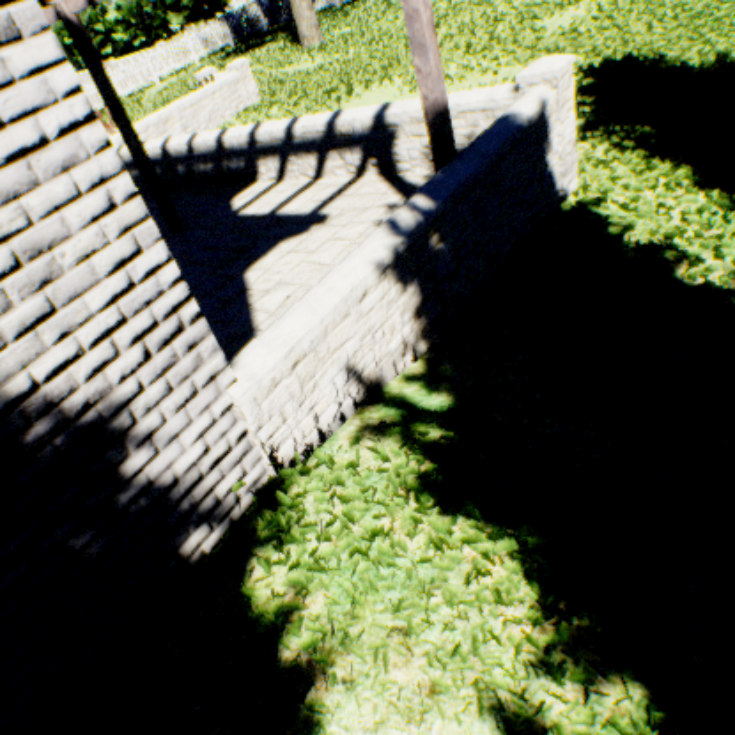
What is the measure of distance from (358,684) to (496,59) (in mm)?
12675

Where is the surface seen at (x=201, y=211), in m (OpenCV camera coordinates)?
(-2.69, -2.48, 9.03)

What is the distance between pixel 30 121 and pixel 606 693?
3.59m

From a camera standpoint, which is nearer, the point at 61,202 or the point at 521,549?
the point at 61,202

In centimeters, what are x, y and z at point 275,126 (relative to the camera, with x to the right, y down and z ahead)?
(-139, -354, 846)

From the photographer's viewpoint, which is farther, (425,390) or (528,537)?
(425,390)

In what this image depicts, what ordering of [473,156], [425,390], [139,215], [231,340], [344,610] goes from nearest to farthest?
[139,215]
[344,610]
[425,390]
[473,156]
[231,340]

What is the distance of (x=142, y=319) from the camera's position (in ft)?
9.14

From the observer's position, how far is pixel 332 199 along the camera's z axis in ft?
25.3

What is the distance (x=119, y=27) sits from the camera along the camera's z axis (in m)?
40.1

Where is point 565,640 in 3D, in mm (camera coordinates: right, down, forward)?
(1011, 1407, 2936)

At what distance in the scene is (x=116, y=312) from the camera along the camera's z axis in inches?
105

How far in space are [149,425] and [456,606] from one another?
189 cm

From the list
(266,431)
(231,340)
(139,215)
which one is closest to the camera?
(139,215)

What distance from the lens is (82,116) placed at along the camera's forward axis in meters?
2.41

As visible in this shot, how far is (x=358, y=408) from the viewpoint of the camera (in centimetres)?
429

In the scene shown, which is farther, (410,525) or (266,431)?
(266,431)

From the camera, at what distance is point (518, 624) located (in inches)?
117

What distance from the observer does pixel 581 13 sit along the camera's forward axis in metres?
13.5

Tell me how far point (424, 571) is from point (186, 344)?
1796 millimetres

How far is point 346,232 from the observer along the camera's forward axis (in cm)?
670

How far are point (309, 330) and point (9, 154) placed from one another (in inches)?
74.7

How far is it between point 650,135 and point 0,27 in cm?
822
